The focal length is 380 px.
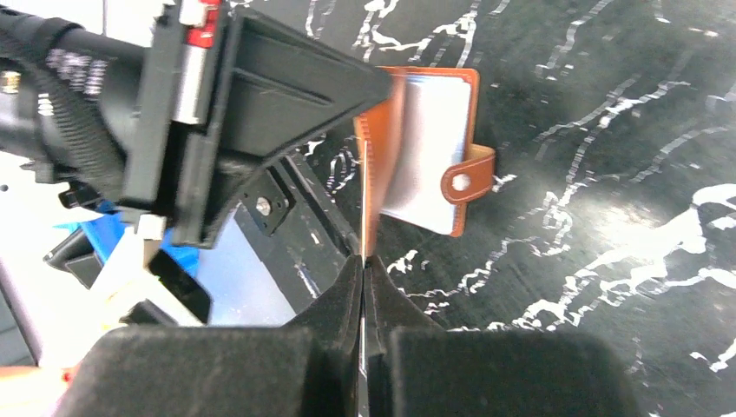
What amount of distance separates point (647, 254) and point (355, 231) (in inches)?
7.86

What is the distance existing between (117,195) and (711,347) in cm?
27.5

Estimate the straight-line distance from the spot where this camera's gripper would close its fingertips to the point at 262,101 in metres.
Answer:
0.084

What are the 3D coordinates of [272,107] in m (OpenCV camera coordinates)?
(-0.043, -0.047, 0.169)

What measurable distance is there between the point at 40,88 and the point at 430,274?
0.235 metres

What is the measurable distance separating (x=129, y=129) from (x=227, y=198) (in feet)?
0.147

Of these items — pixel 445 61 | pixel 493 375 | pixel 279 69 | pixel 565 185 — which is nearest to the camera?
pixel 493 375

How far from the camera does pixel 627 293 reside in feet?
0.640

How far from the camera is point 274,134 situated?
17.2 centimetres

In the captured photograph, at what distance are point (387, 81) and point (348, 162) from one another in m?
0.117

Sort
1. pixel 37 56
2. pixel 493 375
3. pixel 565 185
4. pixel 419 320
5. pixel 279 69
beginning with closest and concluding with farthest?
pixel 493 375 < pixel 419 320 < pixel 37 56 < pixel 279 69 < pixel 565 185

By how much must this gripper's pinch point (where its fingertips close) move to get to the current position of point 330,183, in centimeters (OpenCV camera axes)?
(-3.1, -4.3, 17.0)

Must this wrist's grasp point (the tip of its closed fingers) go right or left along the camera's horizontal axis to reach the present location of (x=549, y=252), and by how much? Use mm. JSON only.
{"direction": "right", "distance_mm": 106}

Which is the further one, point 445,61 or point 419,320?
point 445,61

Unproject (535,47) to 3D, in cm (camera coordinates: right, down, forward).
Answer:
(8.4, -8.3, 18.8)

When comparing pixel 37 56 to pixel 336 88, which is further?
pixel 336 88

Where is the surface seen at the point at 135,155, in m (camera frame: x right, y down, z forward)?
(-0.084, -0.020, 0.135)

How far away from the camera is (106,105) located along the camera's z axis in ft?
0.449

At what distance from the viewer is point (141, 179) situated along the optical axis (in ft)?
0.450

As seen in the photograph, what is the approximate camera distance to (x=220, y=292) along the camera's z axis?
54.5 cm

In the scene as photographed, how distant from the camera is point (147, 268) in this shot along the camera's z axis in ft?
0.570

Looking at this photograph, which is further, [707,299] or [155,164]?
[707,299]

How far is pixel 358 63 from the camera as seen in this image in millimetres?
181

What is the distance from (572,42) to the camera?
0.583 ft

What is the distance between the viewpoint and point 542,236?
21.6 cm

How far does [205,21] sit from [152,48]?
0.021m

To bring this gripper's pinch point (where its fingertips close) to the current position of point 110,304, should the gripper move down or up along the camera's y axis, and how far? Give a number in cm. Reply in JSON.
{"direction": "down", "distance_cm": 2.0}
